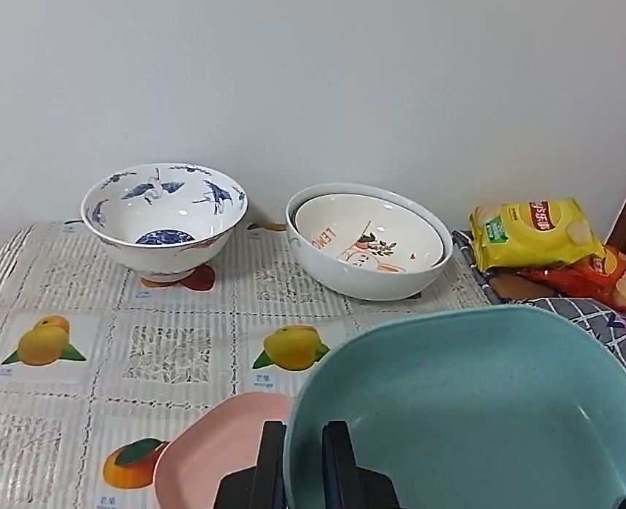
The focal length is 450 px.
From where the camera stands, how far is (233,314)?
452mm

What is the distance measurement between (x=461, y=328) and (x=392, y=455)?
4.9 cm

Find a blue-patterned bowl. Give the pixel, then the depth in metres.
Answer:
[165, 218], 0.532 metres

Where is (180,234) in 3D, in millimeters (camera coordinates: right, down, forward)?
(-158, -27, 526)

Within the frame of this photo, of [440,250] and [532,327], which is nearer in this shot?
[532,327]

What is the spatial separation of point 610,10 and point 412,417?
680mm

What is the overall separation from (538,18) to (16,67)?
2.171 feet

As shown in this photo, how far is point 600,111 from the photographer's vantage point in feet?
1.910

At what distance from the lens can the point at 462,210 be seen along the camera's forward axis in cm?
65.5

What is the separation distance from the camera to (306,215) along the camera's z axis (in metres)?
0.552

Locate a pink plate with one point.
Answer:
(215, 465)

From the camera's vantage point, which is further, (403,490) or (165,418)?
(165,418)

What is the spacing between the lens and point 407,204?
1.913 ft

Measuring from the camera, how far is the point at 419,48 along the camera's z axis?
512 mm

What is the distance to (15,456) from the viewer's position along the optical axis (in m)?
0.276

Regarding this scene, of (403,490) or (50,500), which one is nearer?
(403,490)

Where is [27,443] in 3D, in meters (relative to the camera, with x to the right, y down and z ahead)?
(-0.233, 0.145, 0.288)

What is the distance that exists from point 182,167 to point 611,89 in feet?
2.110

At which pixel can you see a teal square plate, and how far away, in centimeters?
[493,440], 14.0 centimeters

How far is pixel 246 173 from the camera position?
572 millimetres
